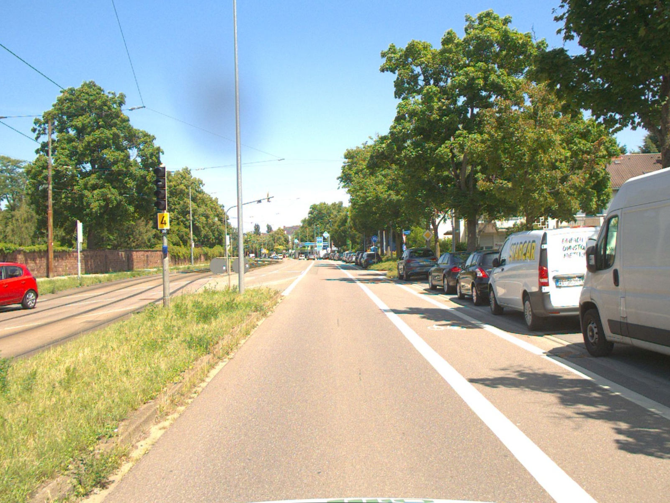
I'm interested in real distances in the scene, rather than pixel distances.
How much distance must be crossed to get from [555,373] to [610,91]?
23.7ft

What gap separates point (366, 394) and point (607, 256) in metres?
4.44

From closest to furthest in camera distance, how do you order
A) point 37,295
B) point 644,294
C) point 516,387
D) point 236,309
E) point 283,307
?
1. point 516,387
2. point 644,294
3. point 236,309
4. point 283,307
5. point 37,295

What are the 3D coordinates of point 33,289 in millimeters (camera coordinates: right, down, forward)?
(-9755, 1185, 22053)

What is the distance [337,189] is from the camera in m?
73.0

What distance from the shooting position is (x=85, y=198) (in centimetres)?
5627

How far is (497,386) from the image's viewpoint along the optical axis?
7.68m

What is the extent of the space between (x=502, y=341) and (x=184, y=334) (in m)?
5.25

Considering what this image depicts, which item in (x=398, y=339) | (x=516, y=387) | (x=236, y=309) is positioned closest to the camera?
(x=516, y=387)

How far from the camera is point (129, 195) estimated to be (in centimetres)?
6023

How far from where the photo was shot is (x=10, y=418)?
5.56 meters

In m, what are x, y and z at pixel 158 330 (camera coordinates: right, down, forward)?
(-2.92, 1.24, 11.24)

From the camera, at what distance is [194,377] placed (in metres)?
7.72

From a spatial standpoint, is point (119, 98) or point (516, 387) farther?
point (119, 98)

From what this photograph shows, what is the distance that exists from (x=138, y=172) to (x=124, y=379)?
57301 millimetres

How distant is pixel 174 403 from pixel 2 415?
1498 millimetres

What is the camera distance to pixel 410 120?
100 ft

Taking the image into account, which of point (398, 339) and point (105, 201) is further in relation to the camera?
point (105, 201)

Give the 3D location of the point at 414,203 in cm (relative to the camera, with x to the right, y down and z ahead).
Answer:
(540, -307, 4556)

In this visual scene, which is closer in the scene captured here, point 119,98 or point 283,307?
point 283,307

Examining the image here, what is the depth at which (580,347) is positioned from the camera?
35.2ft

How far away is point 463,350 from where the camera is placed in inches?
410

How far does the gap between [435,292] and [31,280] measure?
546 inches
